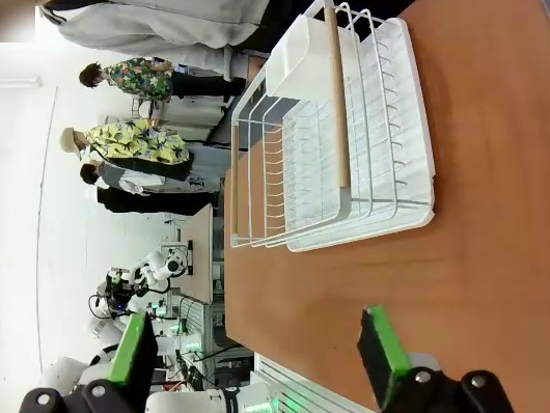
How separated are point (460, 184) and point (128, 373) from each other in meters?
0.423

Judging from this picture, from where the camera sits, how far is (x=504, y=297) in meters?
0.339

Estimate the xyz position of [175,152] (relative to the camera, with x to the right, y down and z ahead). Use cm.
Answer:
(-74.7, -41.7, 276.1)

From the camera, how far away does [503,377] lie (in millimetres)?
318

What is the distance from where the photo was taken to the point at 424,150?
1.476 ft

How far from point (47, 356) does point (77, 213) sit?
2124 millimetres

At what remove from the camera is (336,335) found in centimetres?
64.1

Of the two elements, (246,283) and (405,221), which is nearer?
(405,221)

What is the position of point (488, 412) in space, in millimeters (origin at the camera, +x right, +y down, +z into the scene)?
(55, 52, 75)

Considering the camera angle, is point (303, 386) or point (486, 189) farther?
point (303, 386)

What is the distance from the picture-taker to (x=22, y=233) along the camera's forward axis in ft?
14.878

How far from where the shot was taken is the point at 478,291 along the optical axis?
374mm

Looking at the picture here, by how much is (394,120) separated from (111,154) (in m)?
2.397

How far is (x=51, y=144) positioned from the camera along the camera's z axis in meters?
4.978

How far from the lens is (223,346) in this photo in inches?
87.89

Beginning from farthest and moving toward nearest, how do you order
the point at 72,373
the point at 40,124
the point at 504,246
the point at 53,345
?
the point at 40,124, the point at 53,345, the point at 72,373, the point at 504,246

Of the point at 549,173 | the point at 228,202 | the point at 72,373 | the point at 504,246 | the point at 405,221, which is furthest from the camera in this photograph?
the point at 228,202

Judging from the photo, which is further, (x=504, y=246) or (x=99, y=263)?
(x=99, y=263)

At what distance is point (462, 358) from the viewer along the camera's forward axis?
37.8 cm

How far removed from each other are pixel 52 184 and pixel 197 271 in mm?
3689

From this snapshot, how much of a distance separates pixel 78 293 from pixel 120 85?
3.014 metres

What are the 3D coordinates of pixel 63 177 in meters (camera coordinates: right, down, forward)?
(-3.142, -0.459, 4.992)

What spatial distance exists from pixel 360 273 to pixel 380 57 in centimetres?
34.7
